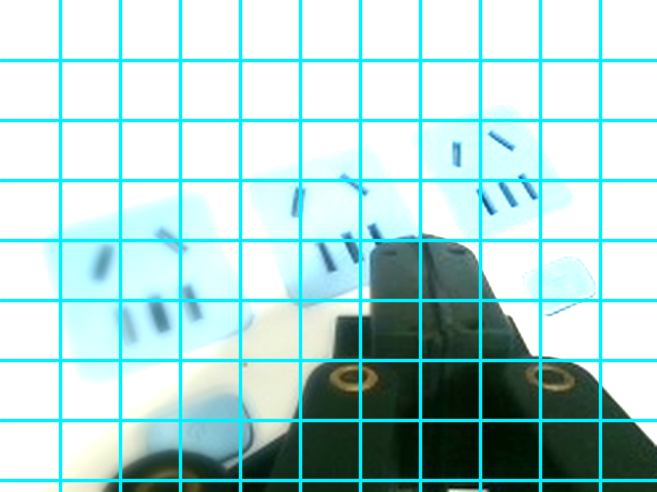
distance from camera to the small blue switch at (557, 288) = 129mm
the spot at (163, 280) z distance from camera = 118mm
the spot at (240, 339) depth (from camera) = 115mm
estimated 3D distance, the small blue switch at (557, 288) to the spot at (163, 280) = 86mm
